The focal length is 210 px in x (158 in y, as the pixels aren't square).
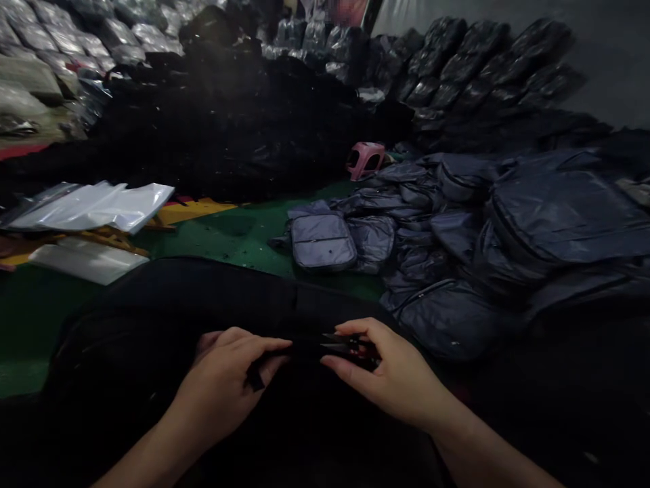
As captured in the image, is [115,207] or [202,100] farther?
[202,100]

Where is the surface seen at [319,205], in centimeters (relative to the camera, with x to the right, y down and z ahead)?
(-4.5, -38.1, 160.0)

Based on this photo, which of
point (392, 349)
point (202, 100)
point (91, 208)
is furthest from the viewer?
point (202, 100)

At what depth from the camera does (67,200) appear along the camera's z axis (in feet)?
2.887

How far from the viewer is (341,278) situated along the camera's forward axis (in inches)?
47.33

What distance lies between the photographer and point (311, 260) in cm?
111.8

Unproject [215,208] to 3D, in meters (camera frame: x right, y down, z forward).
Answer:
(-0.825, -0.352, 1.531)

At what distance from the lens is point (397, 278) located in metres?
1.229

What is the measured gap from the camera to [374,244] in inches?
49.21

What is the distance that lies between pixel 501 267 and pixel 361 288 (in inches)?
24.00

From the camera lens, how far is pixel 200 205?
1.517m

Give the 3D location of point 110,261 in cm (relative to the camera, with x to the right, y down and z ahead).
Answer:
(-102.3, 10.8, 92.3)

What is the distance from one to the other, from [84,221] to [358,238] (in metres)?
1.322

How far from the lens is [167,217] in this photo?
4.451ft

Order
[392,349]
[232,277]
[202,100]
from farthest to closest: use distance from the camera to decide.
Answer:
[202,100] → [232,277] → [392,349]

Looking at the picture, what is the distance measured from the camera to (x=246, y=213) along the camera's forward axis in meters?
1.600

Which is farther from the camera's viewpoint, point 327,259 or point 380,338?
point 327,259

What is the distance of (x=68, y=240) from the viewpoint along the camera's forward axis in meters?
0.994

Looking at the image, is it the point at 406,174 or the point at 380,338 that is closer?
the point at 380,338

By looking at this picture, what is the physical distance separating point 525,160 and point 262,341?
4.394 feet

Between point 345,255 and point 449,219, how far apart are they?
0.573 meters

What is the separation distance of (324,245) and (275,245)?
0.306m

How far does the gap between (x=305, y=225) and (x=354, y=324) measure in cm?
111.4
